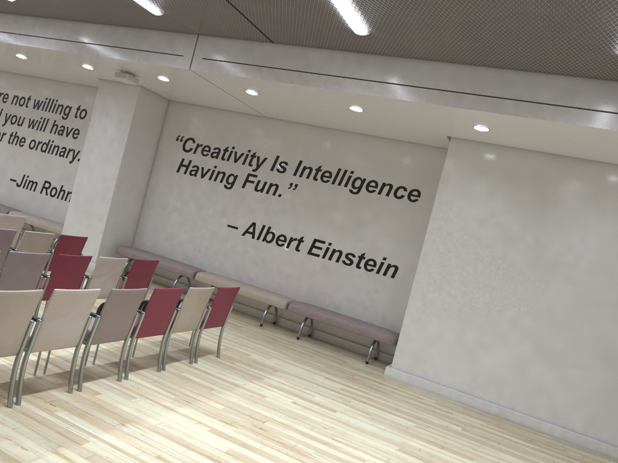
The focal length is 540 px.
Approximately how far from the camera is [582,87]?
18.3 feet

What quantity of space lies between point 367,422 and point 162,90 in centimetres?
696

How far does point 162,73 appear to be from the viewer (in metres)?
8.28

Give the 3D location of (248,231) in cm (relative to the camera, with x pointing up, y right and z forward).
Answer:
(0, -109, 966)

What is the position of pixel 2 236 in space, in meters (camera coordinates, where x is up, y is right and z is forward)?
(-0.05, -3.50, 6.12)

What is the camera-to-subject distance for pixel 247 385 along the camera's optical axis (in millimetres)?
5643

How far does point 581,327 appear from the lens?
6.73m

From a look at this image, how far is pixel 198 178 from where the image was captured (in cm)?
1017

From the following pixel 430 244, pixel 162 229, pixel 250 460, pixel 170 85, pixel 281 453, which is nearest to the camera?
pixel 250 460

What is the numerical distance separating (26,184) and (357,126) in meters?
7.87

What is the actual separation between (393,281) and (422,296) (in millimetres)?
1072

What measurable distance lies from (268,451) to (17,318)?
2101mm

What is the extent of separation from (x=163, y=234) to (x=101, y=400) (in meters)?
6.26

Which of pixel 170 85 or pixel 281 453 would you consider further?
pixel 170 85

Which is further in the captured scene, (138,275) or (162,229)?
(162,229)

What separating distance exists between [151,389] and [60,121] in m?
8.81

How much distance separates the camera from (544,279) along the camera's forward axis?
6.94 metres

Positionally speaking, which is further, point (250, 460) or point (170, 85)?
point (170, 85)

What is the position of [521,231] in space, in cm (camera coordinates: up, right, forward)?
(1, 282, 710)

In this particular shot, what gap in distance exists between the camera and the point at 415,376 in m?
7.45

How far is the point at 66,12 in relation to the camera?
8122mm

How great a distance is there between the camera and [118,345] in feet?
19.2

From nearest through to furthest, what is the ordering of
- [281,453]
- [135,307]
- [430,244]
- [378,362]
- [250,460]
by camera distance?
1. [250,460]
2. [281,453]
3. [135,307]
4. [430,244]
5. [378,362]
